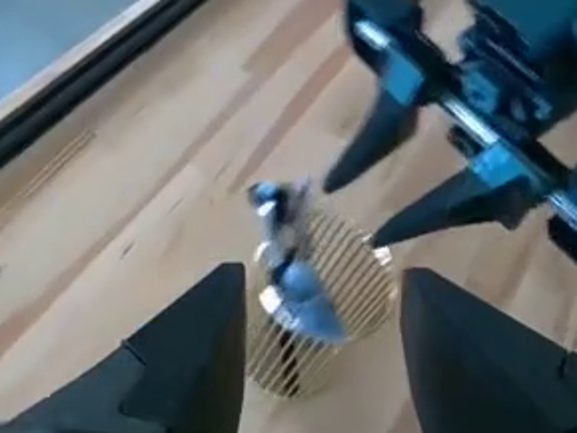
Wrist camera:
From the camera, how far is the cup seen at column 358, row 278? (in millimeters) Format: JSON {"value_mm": 380}
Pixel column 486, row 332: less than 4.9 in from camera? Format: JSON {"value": true}
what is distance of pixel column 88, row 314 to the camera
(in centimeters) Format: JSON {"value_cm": 42}
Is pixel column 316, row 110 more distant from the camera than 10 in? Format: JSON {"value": true}
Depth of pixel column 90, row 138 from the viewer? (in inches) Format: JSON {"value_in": 19}
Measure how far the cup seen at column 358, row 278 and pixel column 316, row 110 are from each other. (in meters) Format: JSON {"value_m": 0.23}
